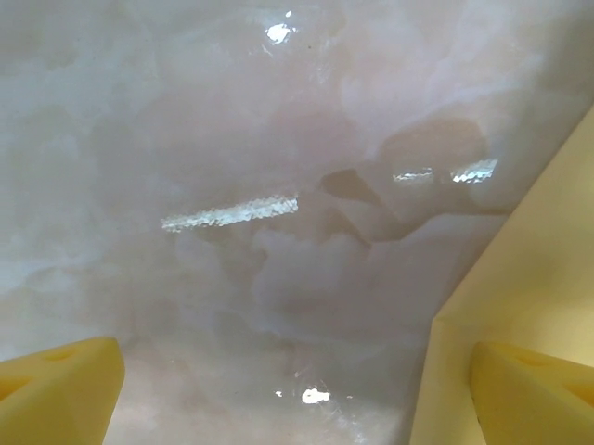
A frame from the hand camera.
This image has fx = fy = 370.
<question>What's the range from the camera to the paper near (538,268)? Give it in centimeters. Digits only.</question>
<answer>8.8</answer>
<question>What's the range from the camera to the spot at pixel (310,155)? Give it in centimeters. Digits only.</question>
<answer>9.1</answer>
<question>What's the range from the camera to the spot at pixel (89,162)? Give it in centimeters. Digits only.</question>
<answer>9.8</answer>
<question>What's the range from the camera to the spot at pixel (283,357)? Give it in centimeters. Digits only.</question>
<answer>10.0</answer>
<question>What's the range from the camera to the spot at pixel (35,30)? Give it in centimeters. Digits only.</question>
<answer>9.4</answer>
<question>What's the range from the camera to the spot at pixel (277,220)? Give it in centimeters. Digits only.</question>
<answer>9.4</answer>
